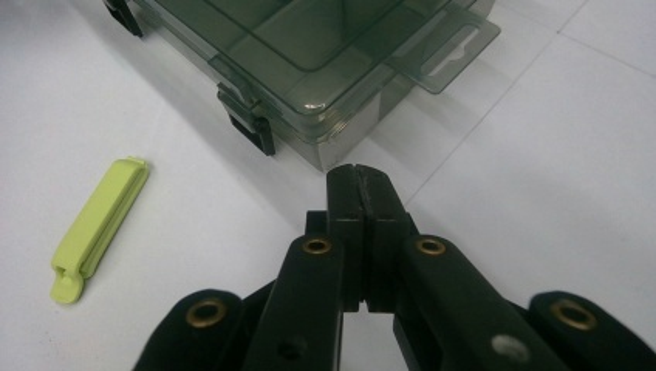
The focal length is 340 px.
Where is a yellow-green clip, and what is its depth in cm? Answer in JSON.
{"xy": [92, 231], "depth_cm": 13.9}
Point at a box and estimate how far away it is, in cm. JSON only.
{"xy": [314, 64], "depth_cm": 11.5}
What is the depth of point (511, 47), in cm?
16.8
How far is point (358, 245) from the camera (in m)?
0.078
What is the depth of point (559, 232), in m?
0.130
